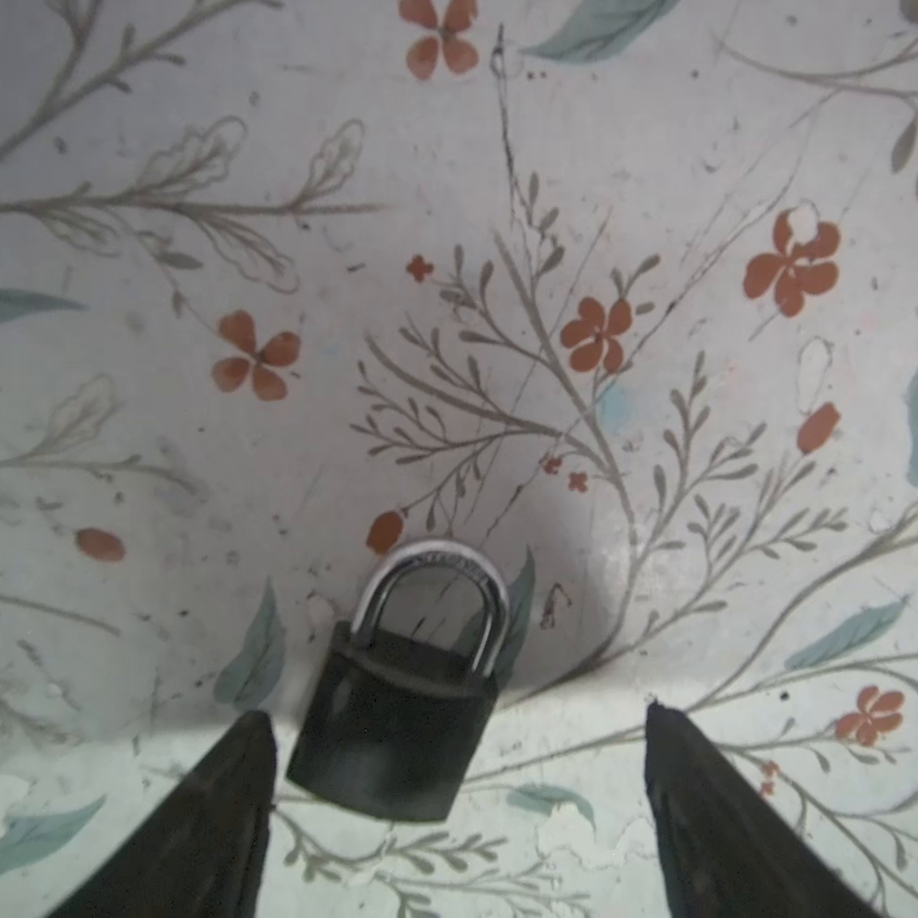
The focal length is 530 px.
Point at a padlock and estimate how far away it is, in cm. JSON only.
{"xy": [403, 700], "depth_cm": 9.2}
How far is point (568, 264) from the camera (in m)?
0.09
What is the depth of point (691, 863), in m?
0.08
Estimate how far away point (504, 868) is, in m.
0.12
